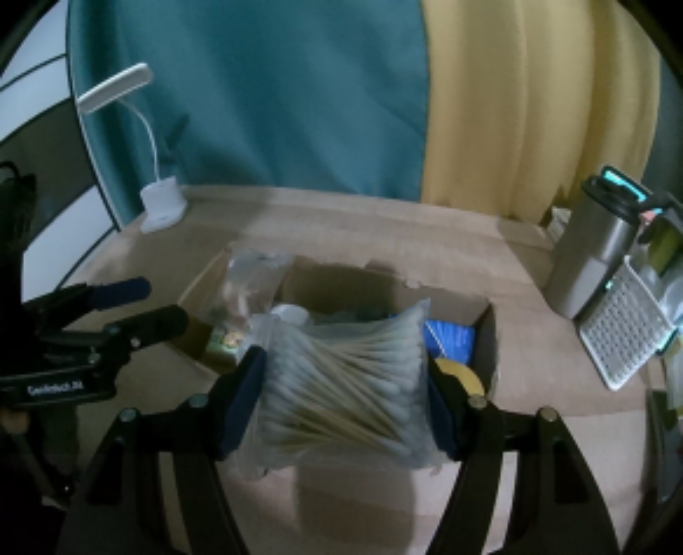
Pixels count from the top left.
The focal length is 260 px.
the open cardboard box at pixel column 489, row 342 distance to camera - 169 millimeters
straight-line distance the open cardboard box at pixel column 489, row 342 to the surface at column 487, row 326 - 17 millimeters
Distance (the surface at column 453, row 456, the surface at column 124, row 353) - 147 millimeters
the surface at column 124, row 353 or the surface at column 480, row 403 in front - the surface at column 480, row 403
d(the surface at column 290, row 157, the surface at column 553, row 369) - 514 millimeters
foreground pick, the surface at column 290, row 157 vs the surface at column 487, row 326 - the surface at column 487, row 326
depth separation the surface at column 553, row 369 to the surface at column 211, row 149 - 275 millimeters
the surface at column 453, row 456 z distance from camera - 62 millimeters
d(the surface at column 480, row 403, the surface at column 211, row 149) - 599 millimeters
